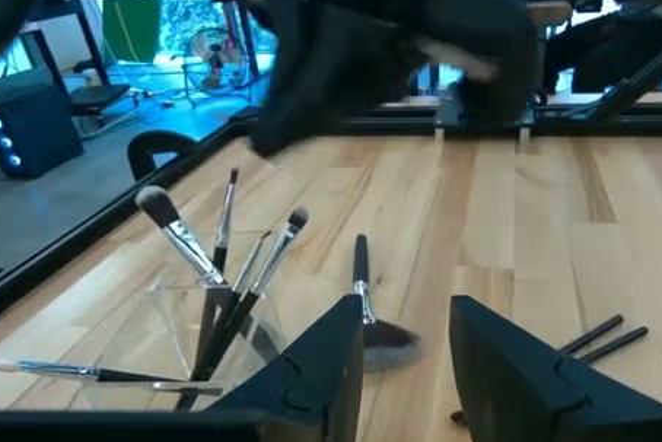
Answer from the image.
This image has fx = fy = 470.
From the camera's perspective, should a hand pushing the silver ferrule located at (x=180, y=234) sideways away from the gripper start on its left or right side?
right
If x runs from the photo's left edge rightward, is the silver ferrule's x minus the handle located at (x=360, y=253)'s x positive?
no
